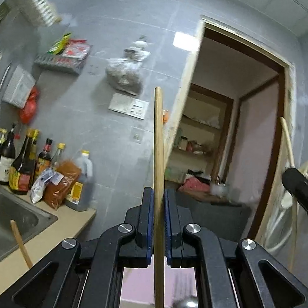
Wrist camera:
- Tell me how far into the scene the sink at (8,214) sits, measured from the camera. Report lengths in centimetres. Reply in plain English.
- The sink at (8,214) is at a depth of 47.9 cm.
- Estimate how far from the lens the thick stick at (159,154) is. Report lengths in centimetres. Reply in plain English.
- The distance between the lens and the thick stick at (159,154) is 13.7 cm.
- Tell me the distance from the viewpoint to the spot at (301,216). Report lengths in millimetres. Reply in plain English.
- The z-distance from the camera to the spot at (301,216) is 717 mm.
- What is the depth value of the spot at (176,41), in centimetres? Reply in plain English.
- The camera sees the spot at (176,41) at a depth of 83.8 cm.
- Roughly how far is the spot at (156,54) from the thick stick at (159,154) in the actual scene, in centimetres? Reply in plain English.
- The real-world distance between the spot at (156,54) and the thick stick at (159,154) is approximately 85.4 cm.
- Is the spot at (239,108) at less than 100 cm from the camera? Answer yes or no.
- No.
